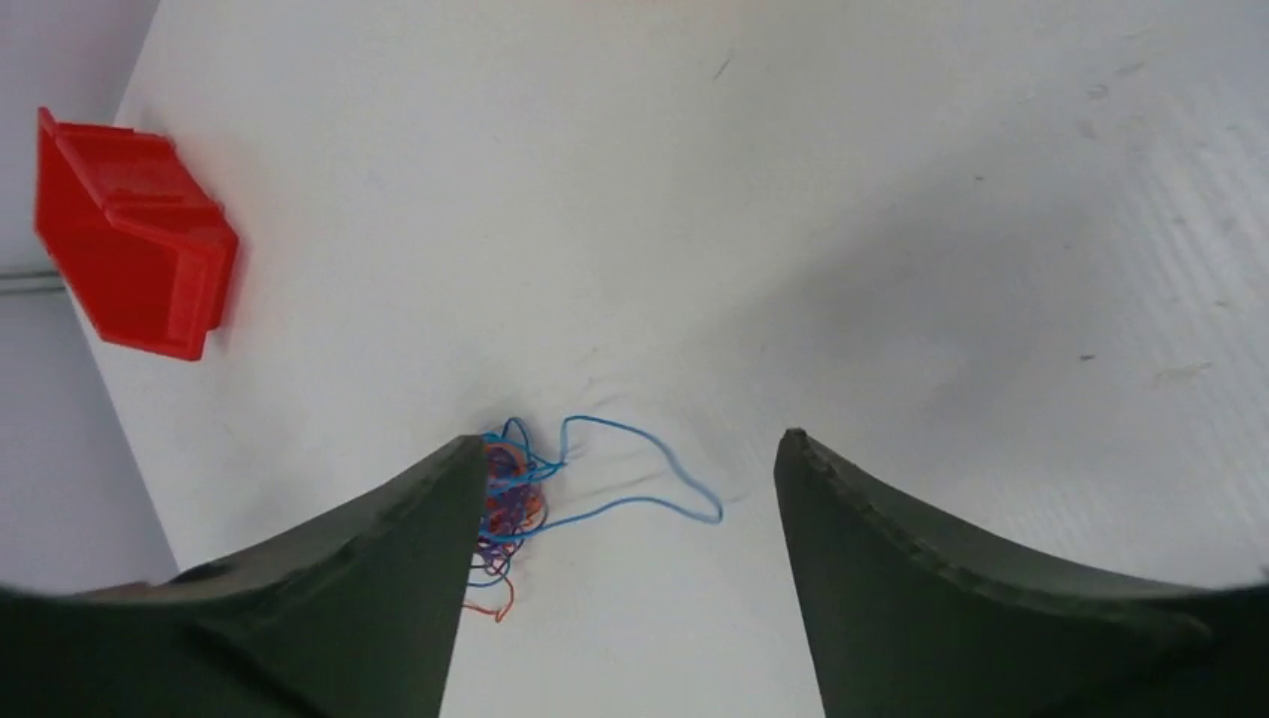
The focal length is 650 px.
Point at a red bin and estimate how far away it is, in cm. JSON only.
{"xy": [133, 280], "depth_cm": 56.8}
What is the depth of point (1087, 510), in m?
0.223
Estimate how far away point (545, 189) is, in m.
0.336
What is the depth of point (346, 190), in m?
0.432
